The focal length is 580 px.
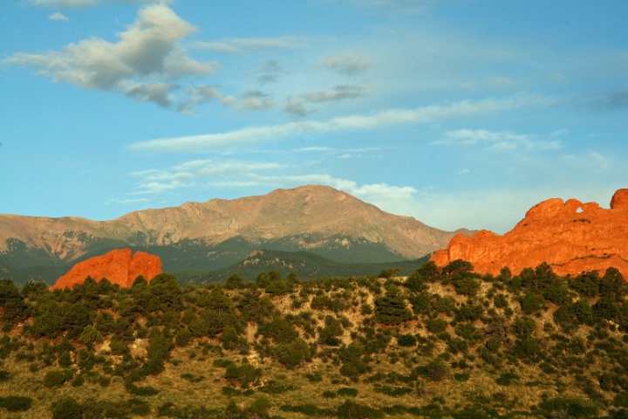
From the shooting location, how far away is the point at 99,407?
5941 centimetres

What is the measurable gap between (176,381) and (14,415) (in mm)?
19290

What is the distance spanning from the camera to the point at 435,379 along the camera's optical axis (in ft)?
238

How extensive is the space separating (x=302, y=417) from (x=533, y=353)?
35179 millimetres

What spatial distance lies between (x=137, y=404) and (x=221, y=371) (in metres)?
14.9

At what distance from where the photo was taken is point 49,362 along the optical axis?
71.7 metres

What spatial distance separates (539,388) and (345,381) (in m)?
23.3

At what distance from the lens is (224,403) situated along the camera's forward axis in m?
64.0

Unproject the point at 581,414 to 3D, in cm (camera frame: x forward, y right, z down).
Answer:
(6134, 2849, 2179)

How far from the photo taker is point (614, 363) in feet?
244

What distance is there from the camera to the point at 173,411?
6031 cm

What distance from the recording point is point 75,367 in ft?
235

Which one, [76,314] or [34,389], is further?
[76,314]

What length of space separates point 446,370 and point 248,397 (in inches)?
1025

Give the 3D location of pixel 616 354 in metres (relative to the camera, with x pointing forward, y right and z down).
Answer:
(76.06, 39.93, 19.19)

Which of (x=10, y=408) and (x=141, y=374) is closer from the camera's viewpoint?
(x=10, y=408)

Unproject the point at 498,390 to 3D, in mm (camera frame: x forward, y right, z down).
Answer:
(68375, 21910, 21496)

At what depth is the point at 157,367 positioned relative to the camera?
240ft

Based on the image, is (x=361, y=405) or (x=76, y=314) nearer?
(x=361, y=405)

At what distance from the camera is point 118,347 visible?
7588 cm

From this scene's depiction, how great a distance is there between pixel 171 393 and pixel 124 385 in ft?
19.7
